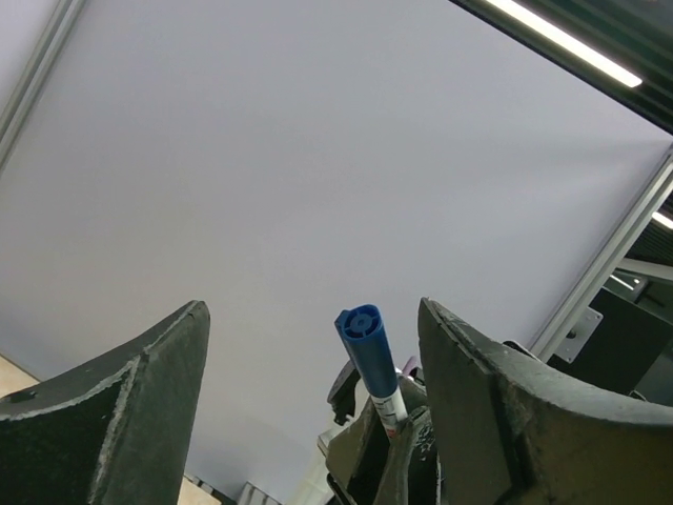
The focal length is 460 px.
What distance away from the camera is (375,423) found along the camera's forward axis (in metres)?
0.180

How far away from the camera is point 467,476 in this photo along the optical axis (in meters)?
0.102

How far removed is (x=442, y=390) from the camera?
0.397 feet

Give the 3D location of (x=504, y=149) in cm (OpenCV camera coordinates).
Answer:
(28.1, -17.3, 77.8)

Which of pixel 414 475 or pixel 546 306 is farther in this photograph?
pixel 546 306

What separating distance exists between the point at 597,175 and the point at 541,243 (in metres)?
0.144

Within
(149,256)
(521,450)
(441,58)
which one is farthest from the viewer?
(149,256)

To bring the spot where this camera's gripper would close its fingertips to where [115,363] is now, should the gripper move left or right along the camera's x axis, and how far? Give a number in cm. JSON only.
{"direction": "left", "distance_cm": 3.7}

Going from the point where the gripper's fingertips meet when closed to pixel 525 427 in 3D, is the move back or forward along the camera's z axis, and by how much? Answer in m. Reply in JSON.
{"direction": "back", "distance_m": 0.074}

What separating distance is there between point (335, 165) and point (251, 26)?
28.2 cm

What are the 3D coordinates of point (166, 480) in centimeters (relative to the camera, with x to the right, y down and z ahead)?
(-4.0, 5.3, 10.3)

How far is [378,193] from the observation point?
79.5 centimetres

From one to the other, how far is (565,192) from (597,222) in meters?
0.075

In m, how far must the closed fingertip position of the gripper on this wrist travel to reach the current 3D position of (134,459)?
0.074

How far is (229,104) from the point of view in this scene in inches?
31.23

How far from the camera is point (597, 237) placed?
78.5 cm

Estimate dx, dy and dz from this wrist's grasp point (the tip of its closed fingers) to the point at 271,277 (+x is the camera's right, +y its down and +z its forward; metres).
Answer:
(-0.110, 0.025, 0.669)

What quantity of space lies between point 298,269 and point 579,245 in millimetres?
484

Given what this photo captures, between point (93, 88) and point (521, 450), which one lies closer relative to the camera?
point (521, 450)

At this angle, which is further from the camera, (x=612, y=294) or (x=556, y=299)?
(x=612, y=294)

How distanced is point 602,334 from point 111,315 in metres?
0.930

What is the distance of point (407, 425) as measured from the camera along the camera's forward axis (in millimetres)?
165

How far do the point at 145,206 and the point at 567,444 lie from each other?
2.802ft

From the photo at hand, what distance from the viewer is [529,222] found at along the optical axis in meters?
0.788

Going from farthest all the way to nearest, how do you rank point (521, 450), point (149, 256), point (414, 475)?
point (149, 256) > point (414, 475) > point (521, 450)

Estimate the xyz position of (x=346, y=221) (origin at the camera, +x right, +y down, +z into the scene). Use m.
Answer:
(0.016, -0.055, 0.802)

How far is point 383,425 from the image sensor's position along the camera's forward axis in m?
0.171
